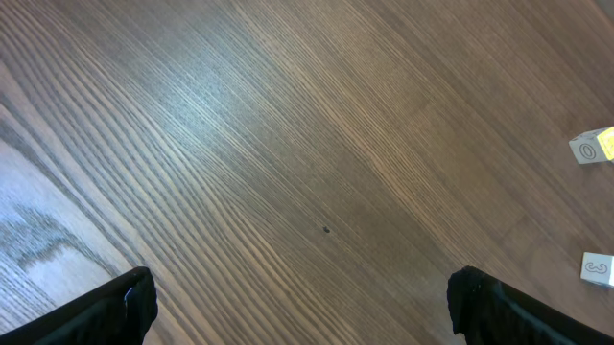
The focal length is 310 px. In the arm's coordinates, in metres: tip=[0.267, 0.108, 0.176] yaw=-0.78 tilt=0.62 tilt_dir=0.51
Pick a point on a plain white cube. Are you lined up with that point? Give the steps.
Plain white cube: pixel (598, 264)
Where the gripper would land if lowered vertically: (264, 237)
Offset right in the picture ≈ 0.357 m
Offset up in the picture ≈ -0.028 m
Picture right, in the arm's axes = (cos(yaw), sin(yaw)) = (cos(-0.78), sin(-0.78)) = (0.711, -0.703)
Picture up, in the arm's axes = (-sin(yaw), cos(yaw)) = (0.703, 0.711)
Move = offset right × picture right + offset up × picture up = 0.357 × (0.711, -0.703) + (-0.028) × (0.703, 0.711) = (0.234, -0.271) m
New position = tip + move = (0.267, 0.108) + (0.234, -0.271) = (0.501, -0.163) m
Distance to move = √(0.234² + (-0.271)²) = 0.358 m
Lined up (within 0.02 m)? 0.358 ≥ 0.02, so no
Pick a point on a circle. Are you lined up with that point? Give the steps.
Circle: pixel (587, 151)
Where the gripper would land if lowered vertically: (264, 237)
Offset right in the picture ≈ 0.358 m
Offset up in the picture ≈ 0.096 m
Picture right, in the arm's axes = (cos(yaw), sin(yaw)) = (cos(-0.78), sin(-0.78)) = (0.711, -0.703)
Picture up, in the arm's axes = (-sin(yaw), cos(yaw)) = (0.703, 0.711)
Move = offset right × picture right + offset up × picture up = 0.358 × (0.711, -0.703) + 0.096 × (0.703, 0.711) = (0.322, -0.183) m
New position = tip + move = (0.267, 0.108) + (0.322, -0.183) = (0.589, -0.075) m
Distance to move = √(0.322² + (-0.183)²) = 0.370 m
Lined up (within 0.02 m)? 0.370 ≥ 0.02, so no
